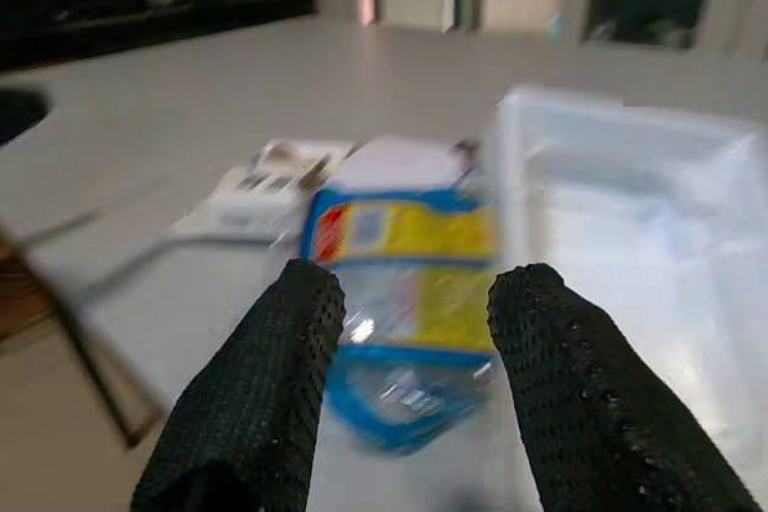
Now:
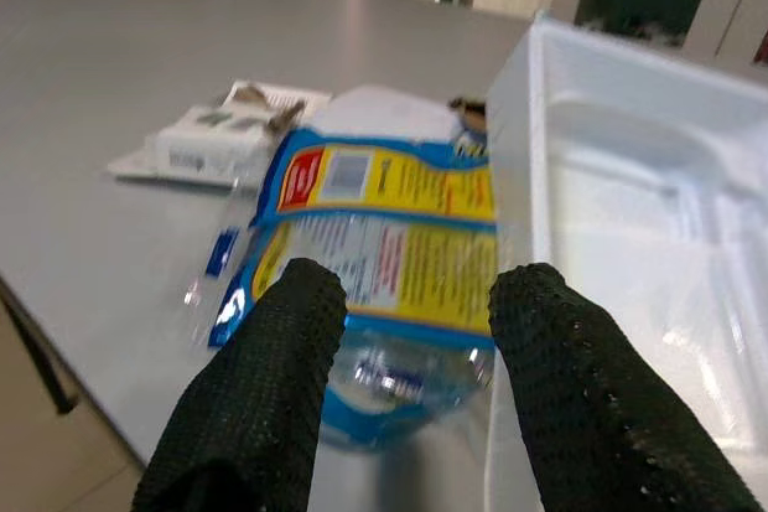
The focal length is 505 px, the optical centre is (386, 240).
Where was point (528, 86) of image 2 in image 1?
[505, 147]
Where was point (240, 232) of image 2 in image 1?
hidden
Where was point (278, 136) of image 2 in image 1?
[308, 193]
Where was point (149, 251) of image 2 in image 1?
[211, 302]
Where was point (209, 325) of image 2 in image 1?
hidden
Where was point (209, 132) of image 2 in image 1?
[250, 193]
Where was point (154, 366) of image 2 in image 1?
hidden
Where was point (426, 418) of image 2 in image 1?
[445, 426]
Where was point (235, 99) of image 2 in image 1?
[268, 159]
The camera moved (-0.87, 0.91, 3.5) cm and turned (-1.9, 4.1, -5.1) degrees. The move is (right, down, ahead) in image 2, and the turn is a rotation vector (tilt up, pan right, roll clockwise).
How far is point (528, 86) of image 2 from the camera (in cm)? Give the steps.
Match in image 1: (505, 147)
Lens distortion: small
Without the rotation = (505, 147) rotated by (1.9, -4.1, 5.1) degrees = (477, 140)
Disparity in y = 140 - 86 = 54 px
Pixels from centre = 140 - 240 = -100 px
Depth = (focal length × move down - pixels from centre × move ahead) / disparity = (505 × 0.91 - (-100) × 3.5) / 54 = (459.55 - (-350)) / 54 = 809.55 / 54 = 15.0 cm
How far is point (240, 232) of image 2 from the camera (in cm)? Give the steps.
Match in image 1: hidden, so can't triangulate
Depth by eye ≈ 17.3 cm
